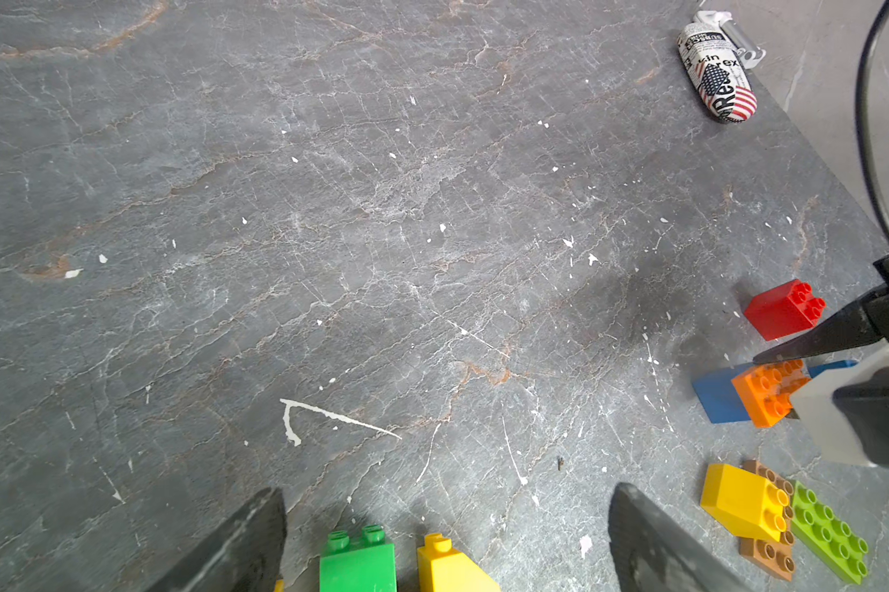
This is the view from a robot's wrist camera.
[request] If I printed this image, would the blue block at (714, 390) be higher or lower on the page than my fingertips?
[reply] higher
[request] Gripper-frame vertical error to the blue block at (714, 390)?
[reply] down by 8.5 cm
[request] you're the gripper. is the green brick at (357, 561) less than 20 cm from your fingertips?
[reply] yes
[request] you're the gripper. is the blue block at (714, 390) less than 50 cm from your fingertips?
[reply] yes
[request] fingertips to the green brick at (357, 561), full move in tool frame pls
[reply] left by 3.7 cm, down by 7.0 cm and forward by 2.8 cm
